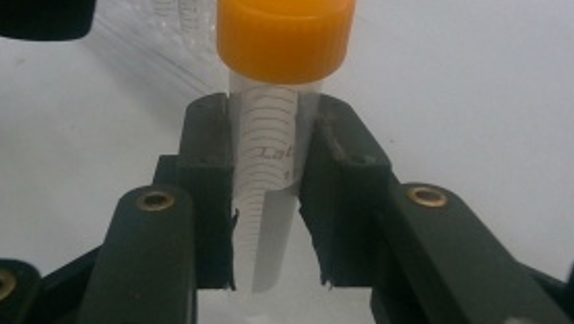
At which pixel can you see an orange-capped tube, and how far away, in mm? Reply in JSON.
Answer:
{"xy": [271, 126], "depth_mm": 70}

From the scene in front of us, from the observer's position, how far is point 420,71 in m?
0.268

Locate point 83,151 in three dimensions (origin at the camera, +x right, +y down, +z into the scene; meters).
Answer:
(-0.100, -0.005, 0.210)

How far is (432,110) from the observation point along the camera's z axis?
0.813ft

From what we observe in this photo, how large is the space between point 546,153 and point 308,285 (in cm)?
13.9

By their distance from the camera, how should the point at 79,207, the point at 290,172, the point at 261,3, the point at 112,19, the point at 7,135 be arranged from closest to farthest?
1. the point at 261,3
2. the point at 290,172
3. the point at 79,207
4. the point at 7,135
5. the point at 112,19

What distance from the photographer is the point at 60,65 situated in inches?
9.82

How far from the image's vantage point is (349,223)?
0.078 m

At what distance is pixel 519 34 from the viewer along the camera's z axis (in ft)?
0.980

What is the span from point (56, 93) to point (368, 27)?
0.195 meters

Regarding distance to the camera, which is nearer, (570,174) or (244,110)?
(244,110)

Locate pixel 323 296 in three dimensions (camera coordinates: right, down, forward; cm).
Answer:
(1.3, 5.1, 17.7)

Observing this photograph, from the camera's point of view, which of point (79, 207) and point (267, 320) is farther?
point (79, 207)

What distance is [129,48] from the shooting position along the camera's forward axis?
0.862 ft

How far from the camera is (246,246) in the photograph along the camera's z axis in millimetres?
104

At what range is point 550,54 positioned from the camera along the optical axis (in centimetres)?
28.7

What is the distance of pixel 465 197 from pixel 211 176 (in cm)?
17.0
